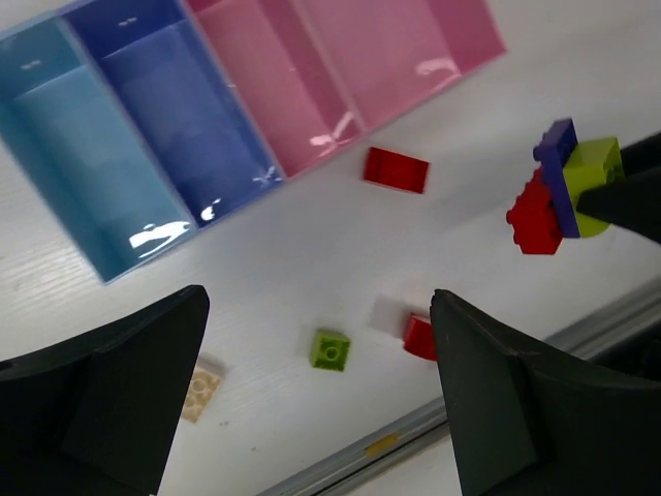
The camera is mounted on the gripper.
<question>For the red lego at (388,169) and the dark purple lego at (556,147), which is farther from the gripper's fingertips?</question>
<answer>The red lego.</answer>
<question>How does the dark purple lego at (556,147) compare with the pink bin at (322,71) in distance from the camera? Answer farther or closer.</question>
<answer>Closer.</answer>
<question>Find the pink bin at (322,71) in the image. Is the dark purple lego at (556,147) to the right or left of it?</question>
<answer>Right.</answer>
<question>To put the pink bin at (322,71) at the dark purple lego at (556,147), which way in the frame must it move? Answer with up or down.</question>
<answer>Down.</answer>
